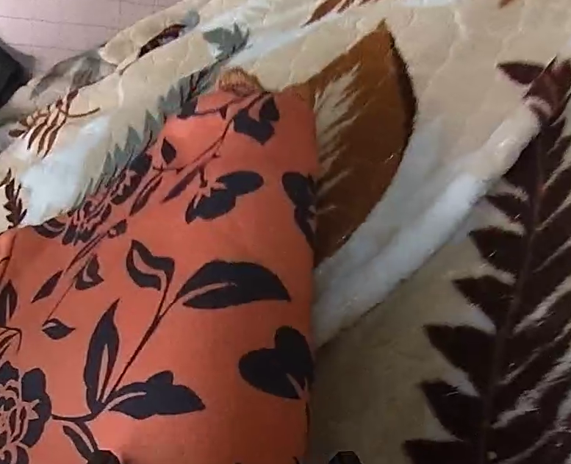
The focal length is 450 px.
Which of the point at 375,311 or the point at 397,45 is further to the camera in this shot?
the point at 397,45

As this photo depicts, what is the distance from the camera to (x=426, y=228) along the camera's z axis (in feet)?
0.547

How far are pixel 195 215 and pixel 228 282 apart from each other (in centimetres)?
3.4

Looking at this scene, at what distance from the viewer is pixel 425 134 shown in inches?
7.69

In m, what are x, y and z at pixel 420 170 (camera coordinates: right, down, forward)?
(0.057, -0.028, 0.186)

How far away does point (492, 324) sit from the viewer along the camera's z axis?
0.453 feet

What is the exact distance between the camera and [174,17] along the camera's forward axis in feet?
1.307

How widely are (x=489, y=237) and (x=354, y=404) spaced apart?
78 millimetres

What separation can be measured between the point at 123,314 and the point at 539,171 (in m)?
0.165

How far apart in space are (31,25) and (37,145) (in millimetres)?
154

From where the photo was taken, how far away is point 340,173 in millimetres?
208

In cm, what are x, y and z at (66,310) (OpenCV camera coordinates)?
(-8.8, 2.9, 16.5)

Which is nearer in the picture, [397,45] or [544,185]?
[544,185]

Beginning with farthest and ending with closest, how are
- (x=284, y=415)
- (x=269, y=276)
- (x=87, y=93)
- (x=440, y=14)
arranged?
(x=87, y=93) → (x=440, y=14) → (x=269, y=276) → (x=284, y=415)

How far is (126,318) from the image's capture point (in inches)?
5.58

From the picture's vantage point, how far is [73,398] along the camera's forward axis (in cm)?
13.4

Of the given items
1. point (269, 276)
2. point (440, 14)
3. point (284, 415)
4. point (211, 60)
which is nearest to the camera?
point (284, 415)

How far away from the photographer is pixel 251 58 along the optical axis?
291mm

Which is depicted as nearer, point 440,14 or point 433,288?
point 433,288

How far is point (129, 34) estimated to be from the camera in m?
0.418

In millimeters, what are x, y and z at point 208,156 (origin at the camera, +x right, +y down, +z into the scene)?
(-29, -30, 175)

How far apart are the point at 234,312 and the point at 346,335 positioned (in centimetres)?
5.3

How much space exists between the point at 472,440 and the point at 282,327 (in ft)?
0.226
